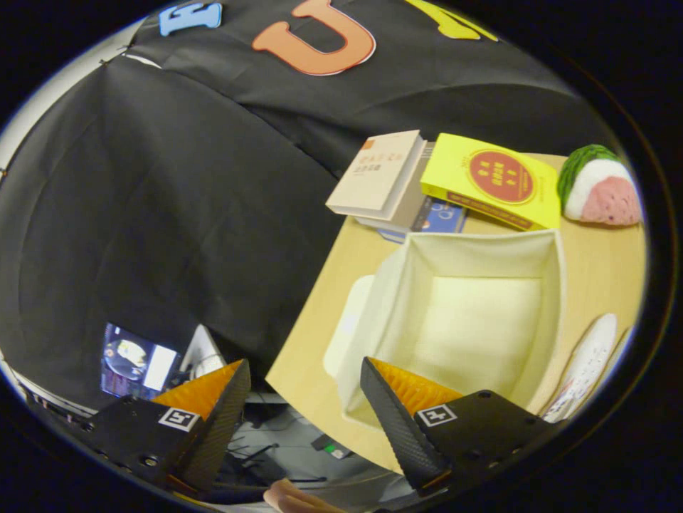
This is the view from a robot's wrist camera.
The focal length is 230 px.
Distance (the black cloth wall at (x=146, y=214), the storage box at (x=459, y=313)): 33.2 inches
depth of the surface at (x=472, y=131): 17.3 inches
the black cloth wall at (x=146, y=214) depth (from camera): 20.0 inches
